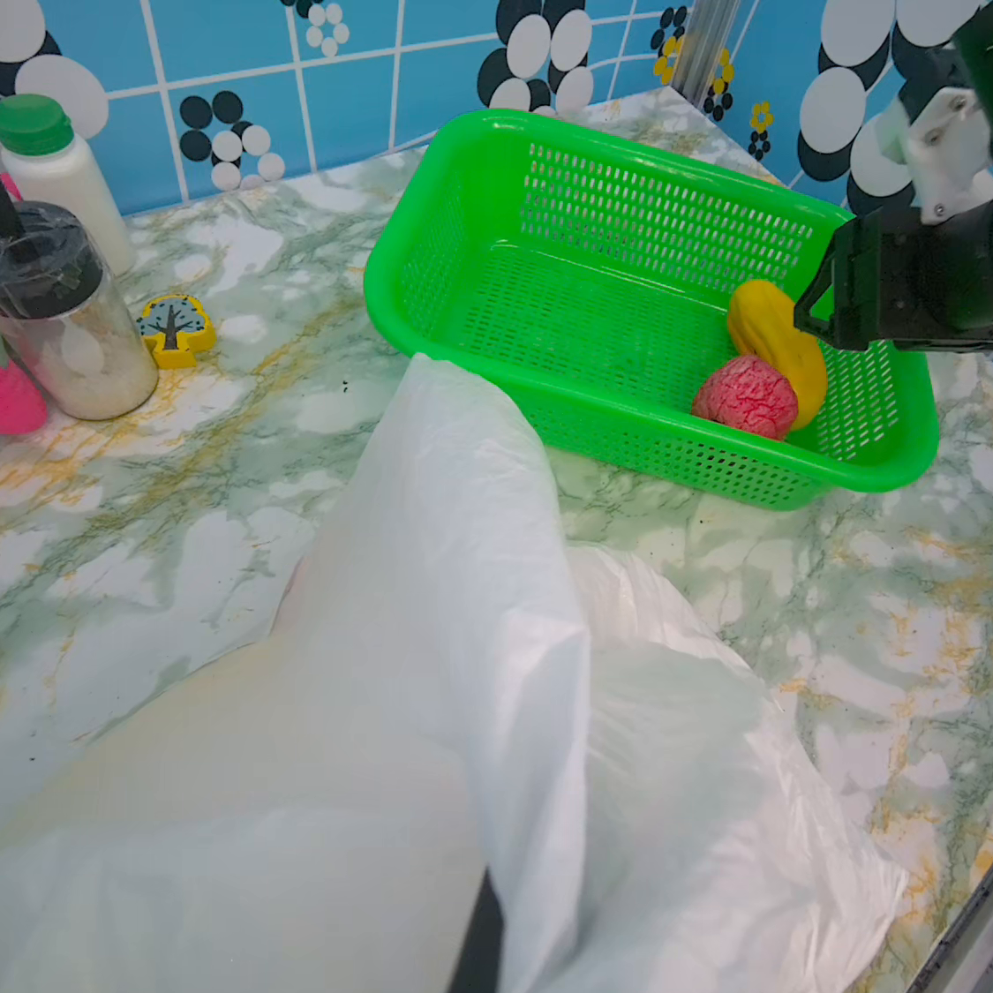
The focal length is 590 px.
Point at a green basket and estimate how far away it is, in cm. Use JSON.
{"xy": [567, 252], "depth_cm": 54.2}
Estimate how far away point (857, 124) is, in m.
0.65
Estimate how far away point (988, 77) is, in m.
0.23
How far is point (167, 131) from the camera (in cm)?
49.4
